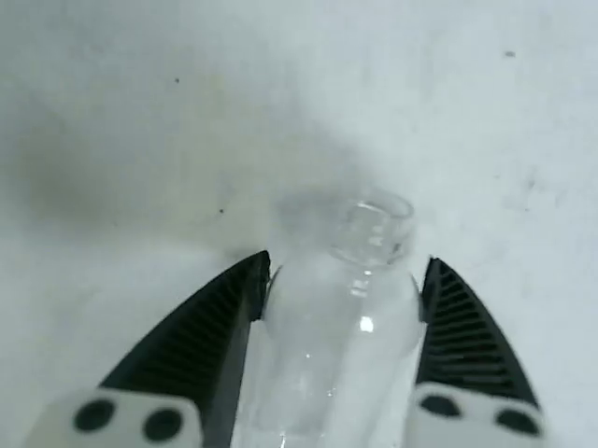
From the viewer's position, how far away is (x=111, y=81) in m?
0.11

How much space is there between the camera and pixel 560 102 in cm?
11.5

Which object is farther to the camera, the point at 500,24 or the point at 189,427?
the point at 500,24

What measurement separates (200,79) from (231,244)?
1.91 inches

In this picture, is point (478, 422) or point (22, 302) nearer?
point (478, 422)

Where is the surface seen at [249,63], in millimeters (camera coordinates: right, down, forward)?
(-11, -40, 110)

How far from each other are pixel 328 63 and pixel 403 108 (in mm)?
24

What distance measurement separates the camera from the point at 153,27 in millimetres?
106

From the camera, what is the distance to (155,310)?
140 millimetres

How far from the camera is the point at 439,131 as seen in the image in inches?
4.64

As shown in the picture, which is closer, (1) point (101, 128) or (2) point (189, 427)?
(2) point (189, 427)

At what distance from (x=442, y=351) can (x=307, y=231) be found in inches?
2.05

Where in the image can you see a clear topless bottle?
(350,289)

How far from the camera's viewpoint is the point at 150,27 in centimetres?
10.6

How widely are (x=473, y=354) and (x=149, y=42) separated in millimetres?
106

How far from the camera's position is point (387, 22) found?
10.6 centimetres

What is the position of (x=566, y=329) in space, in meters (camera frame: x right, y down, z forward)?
(0.094, 0.038, 0.147)

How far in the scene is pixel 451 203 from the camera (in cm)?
12.7
